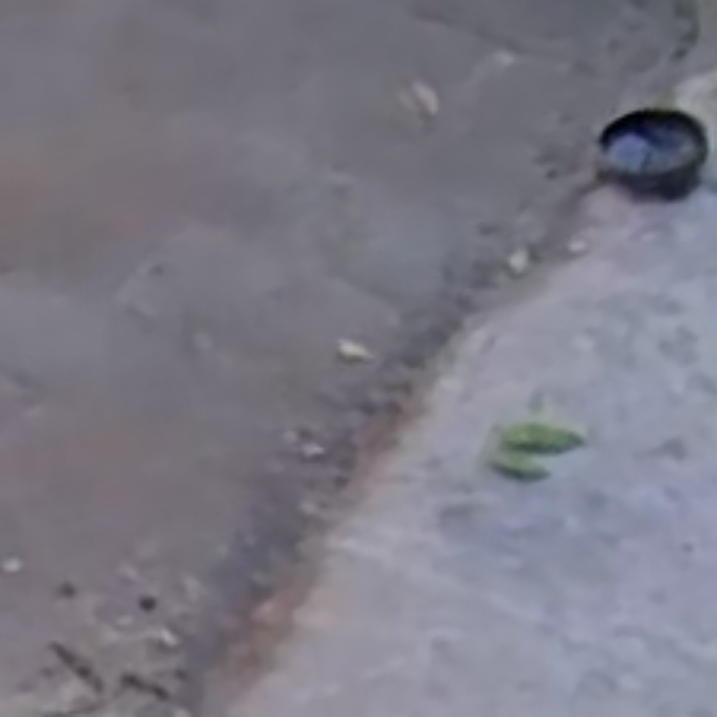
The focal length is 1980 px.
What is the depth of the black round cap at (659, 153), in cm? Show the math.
Edges: (598, 152), (709, 152)
Actual span: about 8.3 cm
Span in pixels = 709 - 598 = 111 px
Depth = focal length * actual span / span in pixels = 1980 * 8.3 / 111 = 148.1 cm
